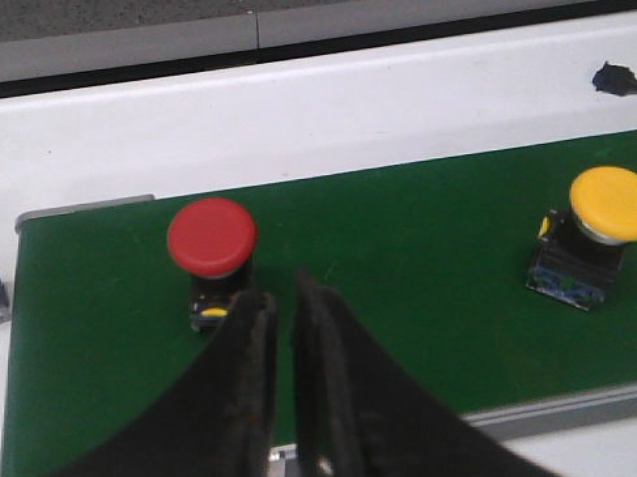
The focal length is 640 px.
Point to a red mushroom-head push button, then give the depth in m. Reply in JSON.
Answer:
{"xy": [211, 242], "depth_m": 0.283}

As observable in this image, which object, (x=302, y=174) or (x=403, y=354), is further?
(x=302, y=174)

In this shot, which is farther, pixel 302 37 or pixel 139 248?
pixel 302 37

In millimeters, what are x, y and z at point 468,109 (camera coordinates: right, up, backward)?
(117, 101, -500)

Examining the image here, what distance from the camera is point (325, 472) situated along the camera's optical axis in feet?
0.282

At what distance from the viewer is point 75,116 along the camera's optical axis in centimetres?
48.5

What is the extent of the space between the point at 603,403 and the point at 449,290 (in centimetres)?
8.9

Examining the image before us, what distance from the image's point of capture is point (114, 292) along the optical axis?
13.38 inches

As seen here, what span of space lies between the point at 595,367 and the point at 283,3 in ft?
1.050

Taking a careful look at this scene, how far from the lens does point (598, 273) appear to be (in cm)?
32.3

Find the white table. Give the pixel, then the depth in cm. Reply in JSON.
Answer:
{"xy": [255, 122], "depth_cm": 48.7}

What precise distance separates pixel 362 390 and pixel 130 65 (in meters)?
0.478

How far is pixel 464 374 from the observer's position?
324 millimetres

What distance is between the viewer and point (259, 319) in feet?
0.348

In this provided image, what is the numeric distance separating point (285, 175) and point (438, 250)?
0.147m

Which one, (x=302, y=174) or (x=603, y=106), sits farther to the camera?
(x=603, y=106)

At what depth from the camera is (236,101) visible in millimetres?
497

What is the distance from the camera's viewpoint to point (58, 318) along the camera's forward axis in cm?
33.2

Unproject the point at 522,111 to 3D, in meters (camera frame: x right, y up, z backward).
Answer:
(0.157, 0.098, -0.500)
